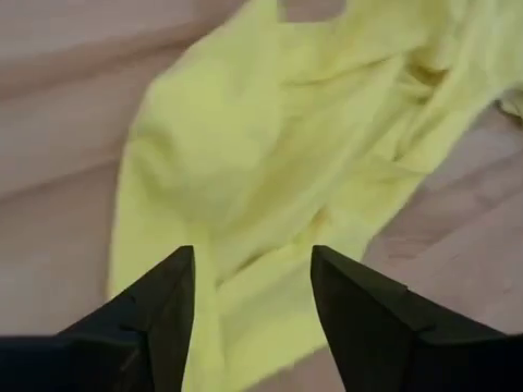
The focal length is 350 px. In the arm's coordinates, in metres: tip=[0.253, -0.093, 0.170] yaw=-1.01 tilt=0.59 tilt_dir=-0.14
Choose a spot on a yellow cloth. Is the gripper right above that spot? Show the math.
Yellow cloth: pixel (303, 118)
Where the gripper would land: (154, 243)
Offset right in the image: about 0.128 m
Offset up in the image: about 0.108 m
Image right, in the arm's axes = (cos(yaw), sin(yaw)) = (cos(-1.01), sin(-1.01)) = (0.532, -0.847)
Image up, in the arm's axes = (-sin(yaw), cos(yaw)) = (0.847, 0.532)
Move = offset right * image right + offset up * image up = 0.128 * (0.532, -0.847) + 0.108 * (0.847, 0.532) = (0.160, -0.051) m
New position = tip + move = (0.253, -0.093) + (0.160, -0.051) = (0.413, -0.144) m
Length of the move = sqrt(0.160^2 + (-0.051)^2) = 0.168 m
Lined up (within 0.02 m)? 0.168 >= 0.02, so no
